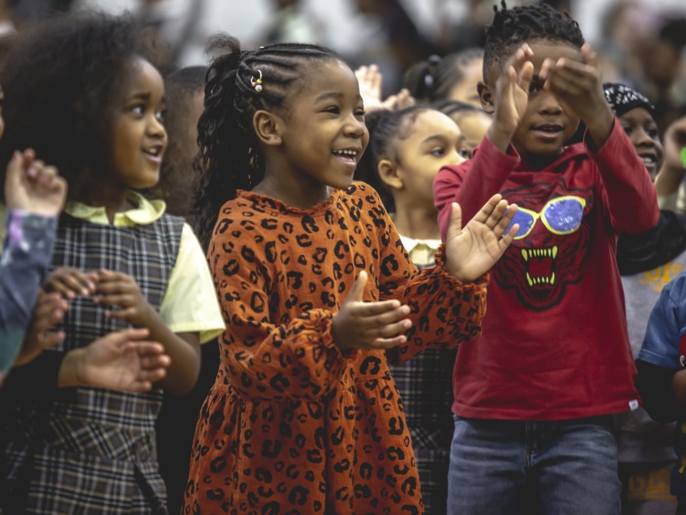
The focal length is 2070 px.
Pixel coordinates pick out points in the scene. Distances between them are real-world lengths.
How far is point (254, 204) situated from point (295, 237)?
19 cm

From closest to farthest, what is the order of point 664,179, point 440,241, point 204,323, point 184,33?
point 204,323 < point 440,241 < point 664,179 < point 184,33

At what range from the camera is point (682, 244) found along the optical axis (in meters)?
7.42

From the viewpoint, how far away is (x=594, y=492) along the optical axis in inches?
229

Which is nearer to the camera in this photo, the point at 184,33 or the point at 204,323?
the point at 204,323

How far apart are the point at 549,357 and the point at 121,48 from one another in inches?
63.6

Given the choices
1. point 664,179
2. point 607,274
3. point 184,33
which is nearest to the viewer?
point 607,274

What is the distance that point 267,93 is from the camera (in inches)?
224

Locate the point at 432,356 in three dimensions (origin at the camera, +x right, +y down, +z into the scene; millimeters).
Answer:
(307, 338, 7107)

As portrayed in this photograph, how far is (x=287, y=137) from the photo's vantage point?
5.59m

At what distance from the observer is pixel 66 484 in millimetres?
4825

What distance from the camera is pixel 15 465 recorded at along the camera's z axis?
4.88 meters

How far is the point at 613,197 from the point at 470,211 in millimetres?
418

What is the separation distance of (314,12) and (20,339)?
11.0 metres

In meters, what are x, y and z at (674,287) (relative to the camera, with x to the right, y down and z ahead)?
(1.04, 0.09, 6.53)

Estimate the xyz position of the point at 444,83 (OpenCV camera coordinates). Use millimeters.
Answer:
(494, -848, 10135)

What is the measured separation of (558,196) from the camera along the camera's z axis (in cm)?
610

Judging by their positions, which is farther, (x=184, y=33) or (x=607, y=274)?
(x=184, y=33)

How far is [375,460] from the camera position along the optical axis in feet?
17.6

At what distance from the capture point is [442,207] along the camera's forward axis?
21.1 ft

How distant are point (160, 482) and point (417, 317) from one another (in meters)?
0.90

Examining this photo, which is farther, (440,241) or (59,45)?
(440,241)

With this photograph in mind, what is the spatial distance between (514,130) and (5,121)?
1.39 metres
